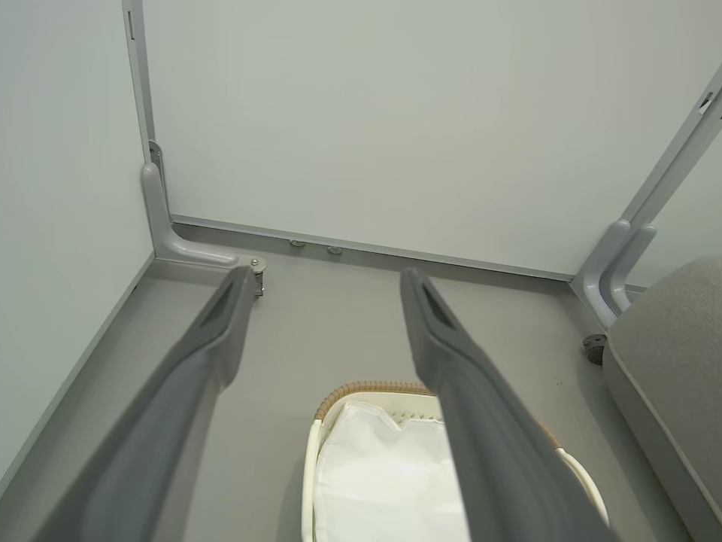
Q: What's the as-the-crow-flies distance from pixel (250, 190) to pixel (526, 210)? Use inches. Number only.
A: 22.5
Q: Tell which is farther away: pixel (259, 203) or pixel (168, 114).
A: pixel (259, 203)
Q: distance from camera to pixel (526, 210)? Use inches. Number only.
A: 31.4
